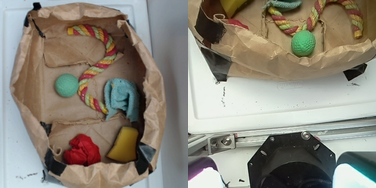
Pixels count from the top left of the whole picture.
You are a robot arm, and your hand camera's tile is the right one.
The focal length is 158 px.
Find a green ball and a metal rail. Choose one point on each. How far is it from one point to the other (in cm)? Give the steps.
Green ball: pixel (304, 43), depth ~ 24.9 cm
Metal rail: pixel (327, 133), depth ~ 28.1 cm
Difference across the image ~ 15.6 cm
Depth difference = 28.1 - 24.9 = 3.2 cm
Straight-line distance = sqrt(difference across the image**2 + depth difference**2) = sqrt(15.6**2 + 3.2**2) = 15.9 cm
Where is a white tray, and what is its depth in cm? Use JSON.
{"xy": [294, 99], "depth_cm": 28.0}
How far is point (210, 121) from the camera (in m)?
0.288
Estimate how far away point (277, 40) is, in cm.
28.2
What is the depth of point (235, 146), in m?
0.287
